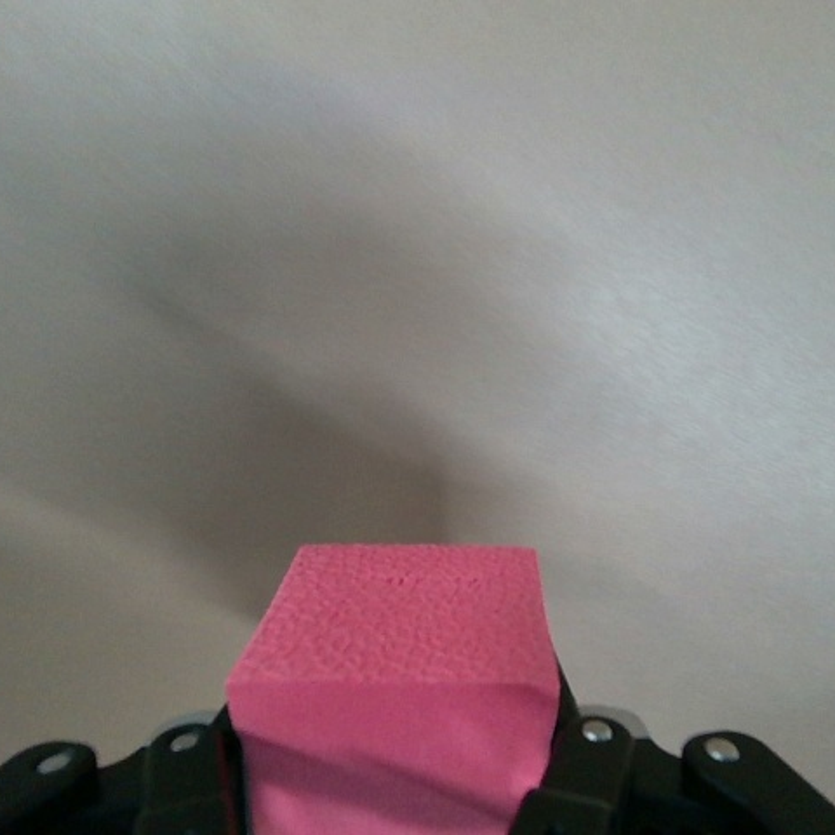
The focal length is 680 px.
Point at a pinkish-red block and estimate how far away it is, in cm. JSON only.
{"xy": [394, 679], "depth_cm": 10.9}
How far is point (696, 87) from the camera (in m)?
0.190
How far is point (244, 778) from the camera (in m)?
0.119
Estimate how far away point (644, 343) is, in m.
0.206
